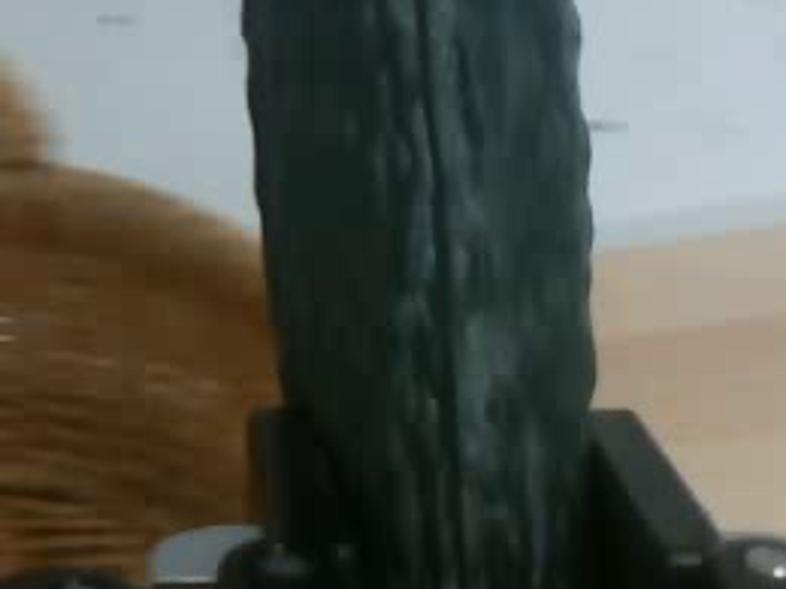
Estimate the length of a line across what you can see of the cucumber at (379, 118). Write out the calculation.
Actual size ~ 2.8 cm
Edge pixels: (256, 128), (582, 102)
Size in pixels = sqrt((582 - 256)**2 + (128 - 102)**2) = 327 px
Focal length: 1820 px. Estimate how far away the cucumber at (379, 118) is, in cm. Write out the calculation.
Distance from the camera = focal length * actual size / size in pixels = 1820 * 2.8 / 327 = 15.6 cm
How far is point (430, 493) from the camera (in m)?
0.14
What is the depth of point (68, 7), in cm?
44.0
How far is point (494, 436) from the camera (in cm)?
14.7
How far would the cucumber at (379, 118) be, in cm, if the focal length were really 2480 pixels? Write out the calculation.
Distance from the camera = focal length * actual size / size in pixels = 2480 * 2.8 / 327 = 21.2 cm
